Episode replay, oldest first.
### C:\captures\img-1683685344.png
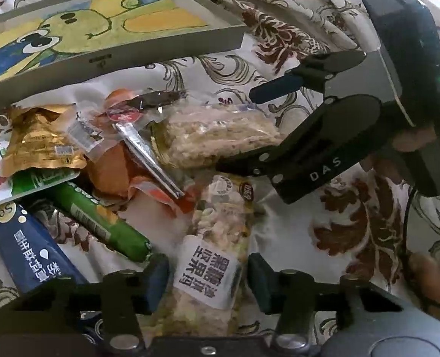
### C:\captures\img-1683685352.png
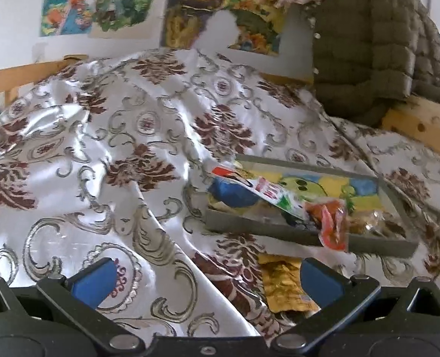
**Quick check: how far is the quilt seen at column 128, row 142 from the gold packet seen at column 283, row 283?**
430 millimetres

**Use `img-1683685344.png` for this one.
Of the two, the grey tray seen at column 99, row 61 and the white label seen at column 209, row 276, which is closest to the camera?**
the white label

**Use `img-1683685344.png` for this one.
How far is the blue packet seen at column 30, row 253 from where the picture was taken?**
126 millimetres

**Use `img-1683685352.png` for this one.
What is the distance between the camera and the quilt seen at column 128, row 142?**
583 millimetres

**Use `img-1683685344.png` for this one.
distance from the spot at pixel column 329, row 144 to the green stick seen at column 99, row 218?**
146 millimetres

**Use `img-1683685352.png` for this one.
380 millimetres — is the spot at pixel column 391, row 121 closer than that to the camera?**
nope

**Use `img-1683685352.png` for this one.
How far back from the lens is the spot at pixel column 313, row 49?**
952 millimetres

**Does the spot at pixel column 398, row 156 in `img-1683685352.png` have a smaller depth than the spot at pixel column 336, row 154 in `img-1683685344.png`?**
nope

